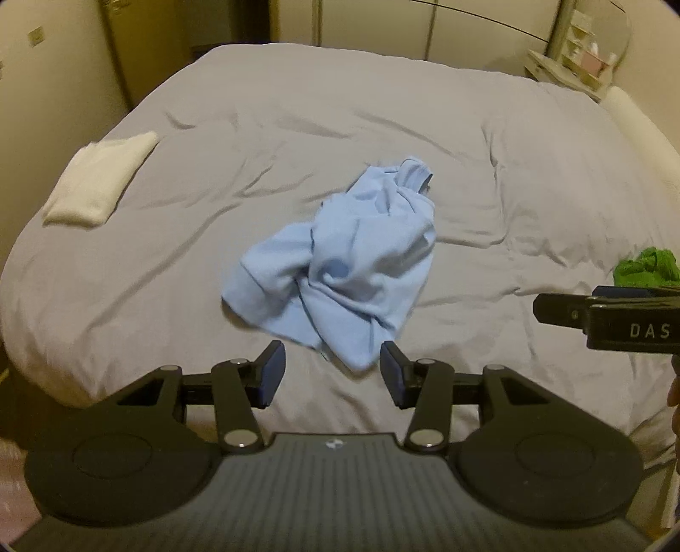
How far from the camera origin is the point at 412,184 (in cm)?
64.8

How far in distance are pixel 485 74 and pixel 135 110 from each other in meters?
1.346

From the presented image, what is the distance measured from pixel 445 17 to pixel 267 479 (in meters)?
2.327

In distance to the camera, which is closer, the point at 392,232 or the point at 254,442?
the point at 254,442

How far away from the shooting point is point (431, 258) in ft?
1.744

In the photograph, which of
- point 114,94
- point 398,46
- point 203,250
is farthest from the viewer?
point 398,46

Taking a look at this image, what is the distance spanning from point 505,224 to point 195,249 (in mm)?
610

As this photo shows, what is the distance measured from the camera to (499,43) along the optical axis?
151.2cm

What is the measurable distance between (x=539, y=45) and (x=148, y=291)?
251.6 cm

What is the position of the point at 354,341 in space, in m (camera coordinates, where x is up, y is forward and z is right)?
(-0.090, 0.419, 0.024)

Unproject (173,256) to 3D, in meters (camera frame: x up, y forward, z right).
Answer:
(0.029, 0.500, -0.282)

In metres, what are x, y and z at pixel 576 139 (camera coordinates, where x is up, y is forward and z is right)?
(0.409, 0.698, 0.728)

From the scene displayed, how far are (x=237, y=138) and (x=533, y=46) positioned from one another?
6.990ft

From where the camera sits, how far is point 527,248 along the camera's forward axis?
567 mm

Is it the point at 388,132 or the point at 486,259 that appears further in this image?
the point at 388,132

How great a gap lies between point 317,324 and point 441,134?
0.625 metres

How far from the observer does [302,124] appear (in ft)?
2.460

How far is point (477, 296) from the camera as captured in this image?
0.486m

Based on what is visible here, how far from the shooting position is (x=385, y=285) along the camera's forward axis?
17.82 inches

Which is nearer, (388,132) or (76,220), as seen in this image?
(76,220)

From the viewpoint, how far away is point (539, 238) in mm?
571

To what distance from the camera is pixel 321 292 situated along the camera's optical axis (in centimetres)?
44.8

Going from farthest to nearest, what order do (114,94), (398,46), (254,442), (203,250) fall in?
(398,46)
(114,94)
(203,250)
(254,442)
